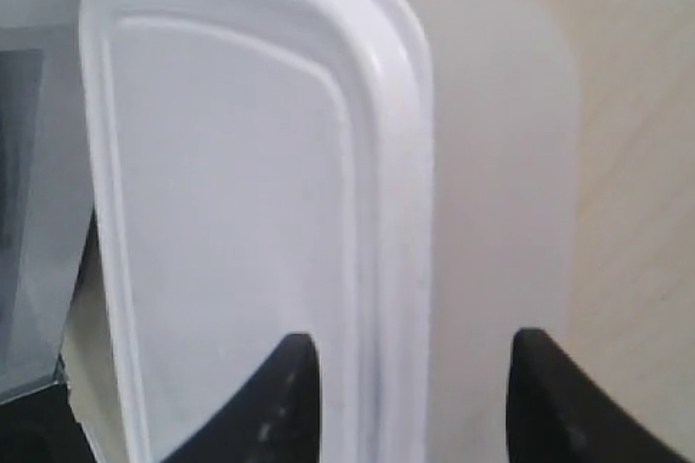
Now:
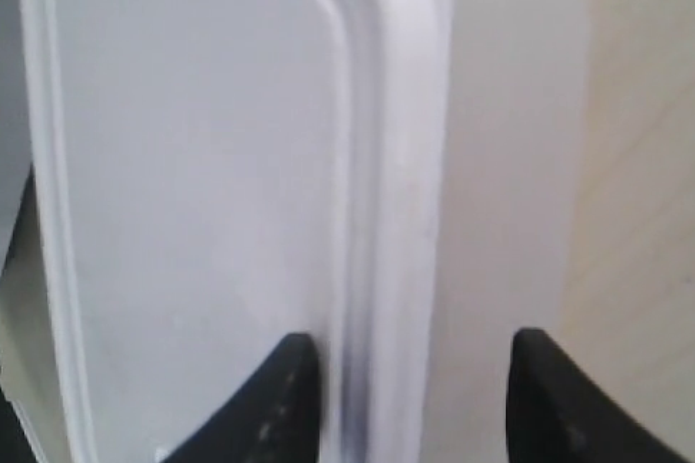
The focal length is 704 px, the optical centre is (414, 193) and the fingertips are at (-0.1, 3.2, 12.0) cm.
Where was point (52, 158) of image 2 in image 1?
[111, 199]
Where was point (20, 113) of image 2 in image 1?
[83, 161]
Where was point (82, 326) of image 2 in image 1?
[139, 351]
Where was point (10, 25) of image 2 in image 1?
[72, 83]
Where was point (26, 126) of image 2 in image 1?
[89, 172]
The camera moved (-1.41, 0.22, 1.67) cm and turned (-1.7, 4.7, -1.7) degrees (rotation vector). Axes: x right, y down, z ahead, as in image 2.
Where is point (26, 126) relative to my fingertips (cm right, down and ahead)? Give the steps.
Match in image 1: (89, 172)
Lens distortion: small, but the point shifts too little to triangulate reliably
Estimated depth ~ 29.1 cm
Right of the camera ~ -15.8 cm
Down from the camera ~ -2.7 cm
From the fingertips = (right, down, depth) - fingertips = (-15.8, -2.7, 29.1) - (-0.1, 3.2, 12.0) = (-15.7, -5.9, 17.1) cm
If I closed now, would that point be between the fingertips? no
